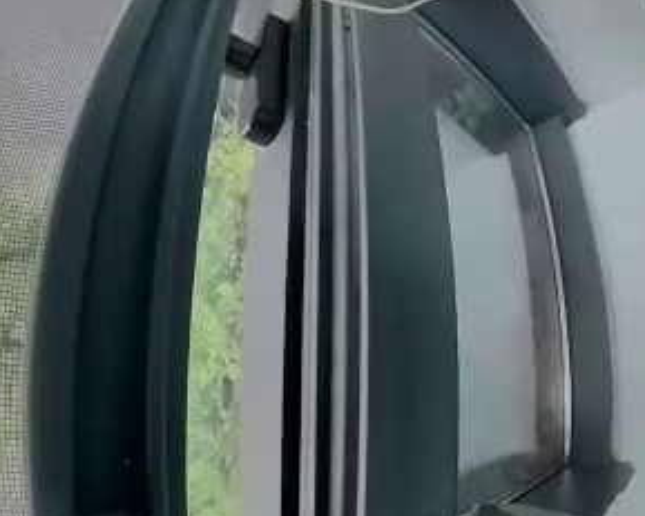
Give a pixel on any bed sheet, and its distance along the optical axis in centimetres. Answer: I don't see the bed sheet anywhere in the frame.
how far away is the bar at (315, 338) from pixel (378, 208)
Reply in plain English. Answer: 6.3 cm
